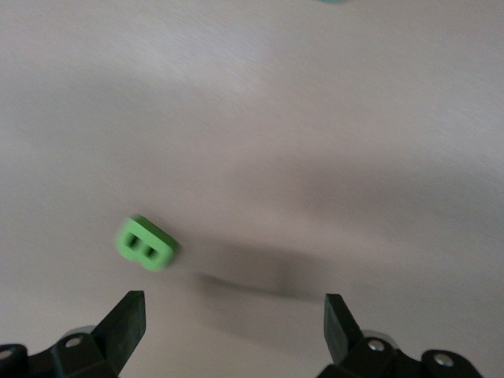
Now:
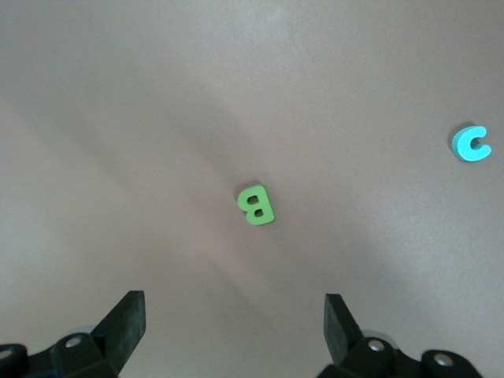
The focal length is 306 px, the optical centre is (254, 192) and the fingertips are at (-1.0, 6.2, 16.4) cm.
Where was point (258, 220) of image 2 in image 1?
[157, 263]
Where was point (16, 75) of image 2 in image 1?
out of view
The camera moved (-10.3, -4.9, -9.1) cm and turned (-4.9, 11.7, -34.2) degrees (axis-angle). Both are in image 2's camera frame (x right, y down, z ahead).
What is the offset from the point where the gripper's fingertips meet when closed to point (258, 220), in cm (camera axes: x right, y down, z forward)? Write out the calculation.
Match in image 1: (157, 263)
Lens distortion: small
Corrected for the turn = (157, 263) rotated by (4.9, -11.7, 34.2) degrees = (69, 151)
Shift in x = 69 - 258 = -189 px
Pixels from centre = 69 - 254 = -185 px
Depth = (focal length · move right - pixels from centre · move ahead) / shift = (306 · (-10.3) - (-185) · (-9.1)) / (-189) = (-3151.8 - 1683.5) / (-189) = -4835.3 / (-189) = 25.6 cm
Right of the camera = (x - centre x) · depth / focal length = (258 - 254) · 25.6 / 306 = 0.3 cm
Down from the camera = (y - centre y) · depth / focal length = (220 - 192) · 25.6 / 306 = 2.3 cm
From the fingertips = (right, down, depth) - fingertips = (0.3, 2.3, 25.6) - (-1.0, 6.2, 16.4) = (1.3, -3.9, 9.2) cm
Is that point where the fingertips would close? no
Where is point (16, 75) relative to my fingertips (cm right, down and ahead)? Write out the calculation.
Match in image 1: out of view, so can't triangulate
Depth by eye ≈ 25.0 cm
Right of the camera ≈ -19.7 cm
Down from the camera ≈ -9.6 cm
From the fingertips = (right, down, depth) - fingertips = (-19.7, -9.6, 25.0) - (-1.0, 6.2, 16.4) = (-18.7, -15.8, 8.6) cm
Is that point where the fingertips would close? no
